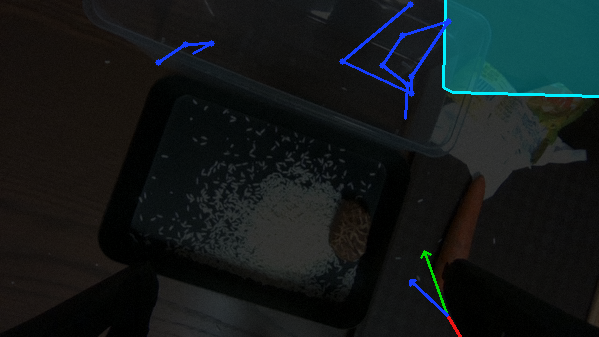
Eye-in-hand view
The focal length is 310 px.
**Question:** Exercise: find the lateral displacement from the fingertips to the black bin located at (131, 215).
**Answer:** Left: 7.0 in

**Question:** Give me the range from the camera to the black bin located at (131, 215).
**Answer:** 12.5 in

